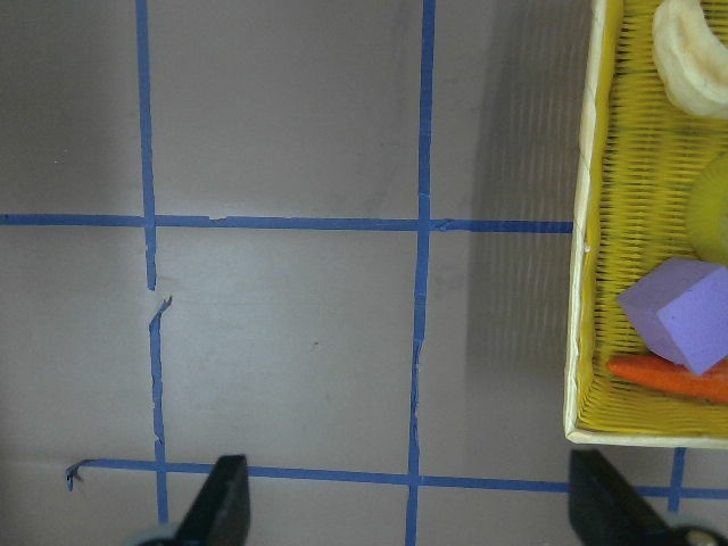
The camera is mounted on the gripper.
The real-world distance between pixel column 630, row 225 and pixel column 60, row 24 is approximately 511 millimeters.
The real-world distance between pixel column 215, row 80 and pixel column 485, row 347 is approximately 328 millimeters.
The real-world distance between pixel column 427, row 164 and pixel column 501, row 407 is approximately 226 millimeters.
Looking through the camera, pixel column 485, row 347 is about 468 millimeters away.
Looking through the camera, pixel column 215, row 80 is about 448 millimeters away.
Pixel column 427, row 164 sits 446 millimeters from the camera.
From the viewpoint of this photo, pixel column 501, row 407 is 476 millimeters away.
